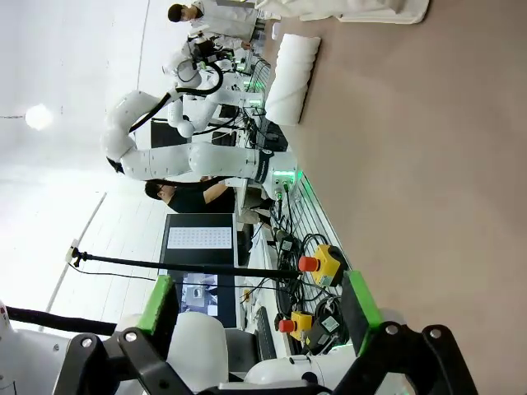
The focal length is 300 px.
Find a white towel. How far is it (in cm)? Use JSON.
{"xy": [294, 69], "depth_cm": 59.8}
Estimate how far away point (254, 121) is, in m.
2.313
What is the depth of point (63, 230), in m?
3.251
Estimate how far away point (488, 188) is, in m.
0.189
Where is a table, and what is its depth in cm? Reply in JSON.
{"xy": [428, 189], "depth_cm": 26.2}
